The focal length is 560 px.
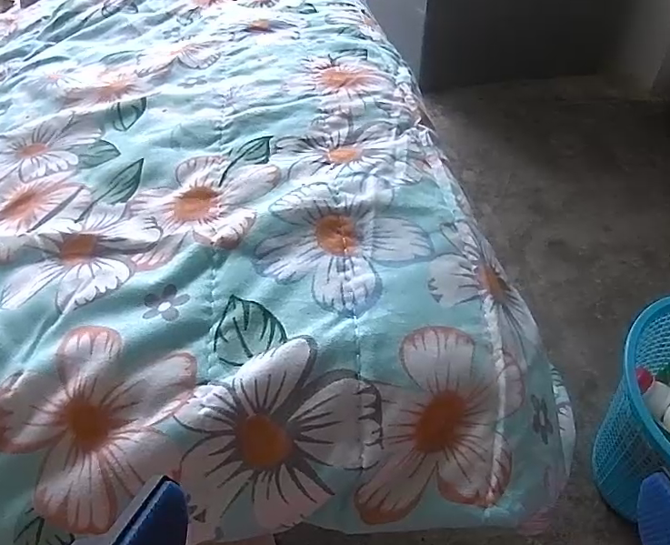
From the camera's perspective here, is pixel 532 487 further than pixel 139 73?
No

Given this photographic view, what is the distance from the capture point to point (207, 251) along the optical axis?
0.689ft

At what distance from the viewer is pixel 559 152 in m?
1.118

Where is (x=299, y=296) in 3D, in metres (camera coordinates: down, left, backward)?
(0.008, 0.012, -0.197)

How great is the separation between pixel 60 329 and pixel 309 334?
9.2cm

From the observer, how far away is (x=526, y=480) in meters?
0.174

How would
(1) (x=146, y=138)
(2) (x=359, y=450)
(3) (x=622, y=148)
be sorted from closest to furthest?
(2) (x=359, y=450)
(1) (x=146, y=138)
(3) (x=622, y=148)

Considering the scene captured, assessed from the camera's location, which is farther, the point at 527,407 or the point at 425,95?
the point at 425,95

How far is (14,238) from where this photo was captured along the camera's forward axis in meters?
0.220

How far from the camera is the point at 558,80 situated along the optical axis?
135.1cm

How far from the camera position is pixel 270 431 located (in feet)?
0.553

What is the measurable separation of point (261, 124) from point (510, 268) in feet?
2.296

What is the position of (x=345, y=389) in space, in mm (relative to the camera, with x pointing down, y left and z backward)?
(37, -3, -174)

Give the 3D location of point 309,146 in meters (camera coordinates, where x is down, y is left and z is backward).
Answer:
(-0.060, 0.013, -0.262)

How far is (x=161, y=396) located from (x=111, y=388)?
18 millimetres

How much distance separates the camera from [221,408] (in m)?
0.167

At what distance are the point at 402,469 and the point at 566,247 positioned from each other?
2.784ft

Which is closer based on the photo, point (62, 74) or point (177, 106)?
point (177, 106)

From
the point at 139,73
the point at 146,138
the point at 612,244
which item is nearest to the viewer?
the point at 146,138

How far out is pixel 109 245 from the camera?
8.48 inches

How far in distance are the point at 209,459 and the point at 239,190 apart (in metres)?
0.116

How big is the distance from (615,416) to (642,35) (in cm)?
117.4

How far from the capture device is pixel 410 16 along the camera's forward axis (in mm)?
1191
